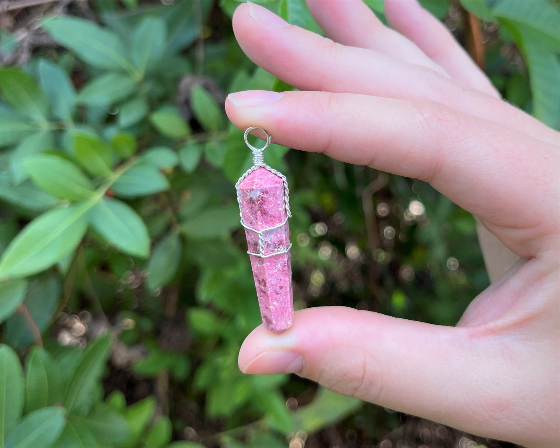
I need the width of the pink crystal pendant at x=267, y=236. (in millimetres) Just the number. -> 11
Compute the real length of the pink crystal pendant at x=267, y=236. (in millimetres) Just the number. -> 55
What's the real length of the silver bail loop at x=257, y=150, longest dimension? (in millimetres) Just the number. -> 11
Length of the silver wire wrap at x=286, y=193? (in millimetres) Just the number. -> 35
